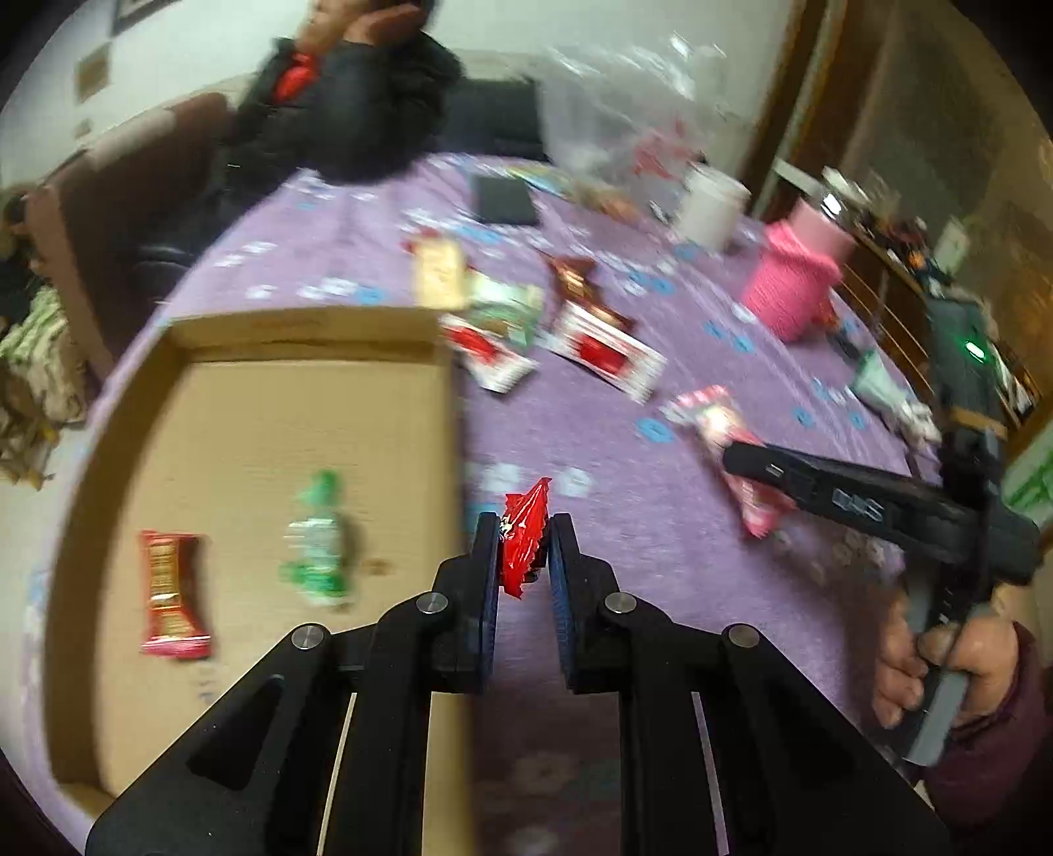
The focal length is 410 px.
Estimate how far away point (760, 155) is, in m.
1.176
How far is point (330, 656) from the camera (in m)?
0.062
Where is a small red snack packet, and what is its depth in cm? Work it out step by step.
Position in the image: (524, 536)
Endpoints: (500, 535), (543, 539)
Apparent span = √((543 − 500)² + (539 − 535)²) = 43 px
Real span ≈ 1.2 cm
Distance from the camera = focal length × real span ÷ apparent span = 410 × 1.2 ÷ 43 = 11.4 cm
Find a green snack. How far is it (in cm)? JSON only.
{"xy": [320, 540], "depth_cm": 15.5}
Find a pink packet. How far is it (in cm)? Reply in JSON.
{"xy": [724, 428], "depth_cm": 22.5}
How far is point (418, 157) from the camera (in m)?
0.514
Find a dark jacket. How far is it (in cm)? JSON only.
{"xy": [342, 105], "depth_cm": 35.9}
